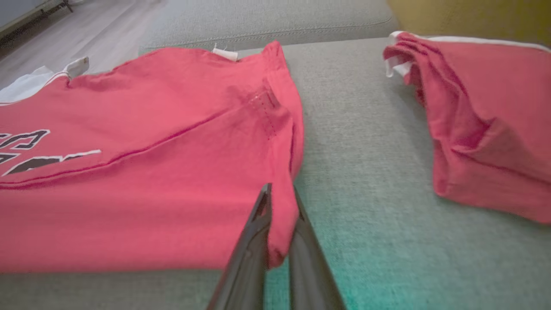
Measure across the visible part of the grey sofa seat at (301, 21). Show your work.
Real size ≈ 49.3 cm
Edges: (149, 27), (394, 18)
Size in the image = √((394 - 149)² + (27 - 18)²) = 245 px
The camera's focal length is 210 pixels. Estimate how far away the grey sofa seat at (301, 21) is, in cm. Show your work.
Distance = focal length × real size / size in the image = 210 × 49.3 / 245 = 42.3 cm
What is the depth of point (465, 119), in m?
0.105
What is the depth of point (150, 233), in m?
0.112
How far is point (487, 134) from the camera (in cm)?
9.4
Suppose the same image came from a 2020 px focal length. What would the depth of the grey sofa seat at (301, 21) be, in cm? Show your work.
Distance = focal length × real size / size in the image = 2020 × 49.3 / 245 = 406.5 cm
